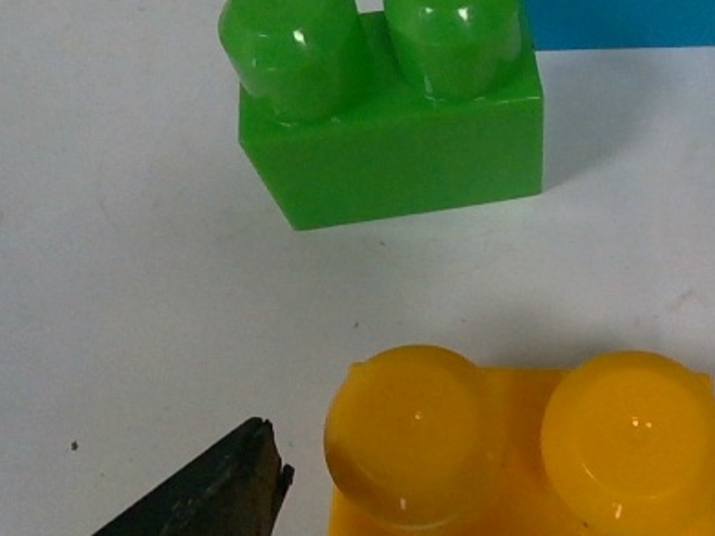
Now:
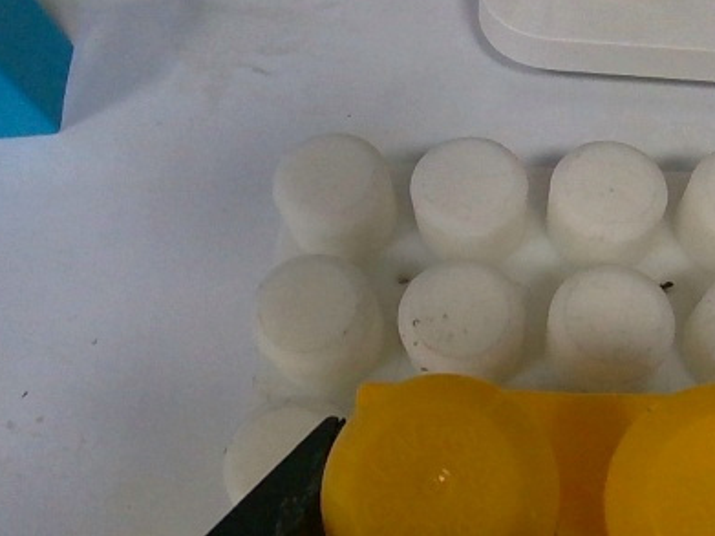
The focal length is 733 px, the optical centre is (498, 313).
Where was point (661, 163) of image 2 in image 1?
out of view
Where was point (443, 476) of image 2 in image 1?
moved
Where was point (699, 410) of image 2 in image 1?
moved
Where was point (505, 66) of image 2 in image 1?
out of view
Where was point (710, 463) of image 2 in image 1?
moved
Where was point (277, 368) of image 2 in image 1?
out of view
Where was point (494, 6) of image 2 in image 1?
out of view
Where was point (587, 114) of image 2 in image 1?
out of view
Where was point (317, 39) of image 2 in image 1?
out of view
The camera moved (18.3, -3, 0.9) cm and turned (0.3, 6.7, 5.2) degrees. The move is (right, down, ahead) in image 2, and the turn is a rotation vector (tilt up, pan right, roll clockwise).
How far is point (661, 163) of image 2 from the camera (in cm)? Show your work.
Same point in image 1: out of view, so can't triangulate
Estimated depth ≈ 20.2 cm
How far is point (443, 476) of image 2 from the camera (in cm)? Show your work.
Same point in image 1: it moved, so can't triangulate
Estimated depth ≈ 7.5 cm
